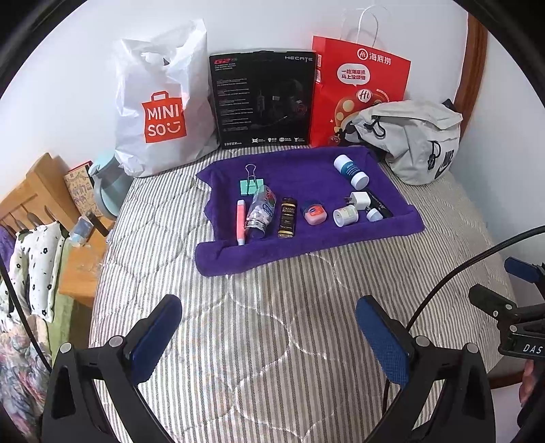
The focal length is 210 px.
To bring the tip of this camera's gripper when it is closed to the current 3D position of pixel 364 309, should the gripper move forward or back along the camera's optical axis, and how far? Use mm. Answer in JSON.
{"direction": "back", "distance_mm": 37}

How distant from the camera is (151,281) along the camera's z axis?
282mm

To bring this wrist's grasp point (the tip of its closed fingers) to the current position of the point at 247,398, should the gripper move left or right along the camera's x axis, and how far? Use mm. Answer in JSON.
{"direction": "left", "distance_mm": 26}

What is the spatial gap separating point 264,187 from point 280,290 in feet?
0.520

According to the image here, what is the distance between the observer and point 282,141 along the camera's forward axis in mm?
462

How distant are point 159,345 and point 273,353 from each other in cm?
18.7

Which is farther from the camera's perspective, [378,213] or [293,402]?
[378,213]

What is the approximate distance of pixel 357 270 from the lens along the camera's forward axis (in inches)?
11.36

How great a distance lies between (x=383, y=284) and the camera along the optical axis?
27.3 cm

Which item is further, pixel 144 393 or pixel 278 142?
pixel 278 142

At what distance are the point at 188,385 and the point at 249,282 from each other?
0.165m

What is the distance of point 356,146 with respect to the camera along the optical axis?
1.489ft

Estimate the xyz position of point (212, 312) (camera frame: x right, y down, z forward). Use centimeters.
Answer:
(-7.6, 10.1, 25.9)

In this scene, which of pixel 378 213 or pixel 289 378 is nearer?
pixel 289 378

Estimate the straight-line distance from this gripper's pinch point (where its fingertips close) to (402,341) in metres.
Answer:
0.086

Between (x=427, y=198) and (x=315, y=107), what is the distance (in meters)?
0.332

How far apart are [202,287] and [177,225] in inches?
5.12

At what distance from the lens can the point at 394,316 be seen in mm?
241

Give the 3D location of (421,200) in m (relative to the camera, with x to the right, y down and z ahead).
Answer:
(0.343, -0.081, 0.374)

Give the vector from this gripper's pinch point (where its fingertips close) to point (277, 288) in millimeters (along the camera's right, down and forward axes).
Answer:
(11, 36, 147)

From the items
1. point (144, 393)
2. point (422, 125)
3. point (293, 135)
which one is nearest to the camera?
point (144, 393)

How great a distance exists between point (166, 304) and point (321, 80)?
0.452 meters

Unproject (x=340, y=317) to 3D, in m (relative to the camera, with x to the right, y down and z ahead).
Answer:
(0.093, 0.106, 0.250)

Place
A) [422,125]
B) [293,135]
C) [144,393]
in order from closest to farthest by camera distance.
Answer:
[144,393], [422,125], [293,135]

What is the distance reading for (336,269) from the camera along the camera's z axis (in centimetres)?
29.1

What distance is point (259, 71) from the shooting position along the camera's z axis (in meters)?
0.315

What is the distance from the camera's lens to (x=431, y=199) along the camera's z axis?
1.235ft
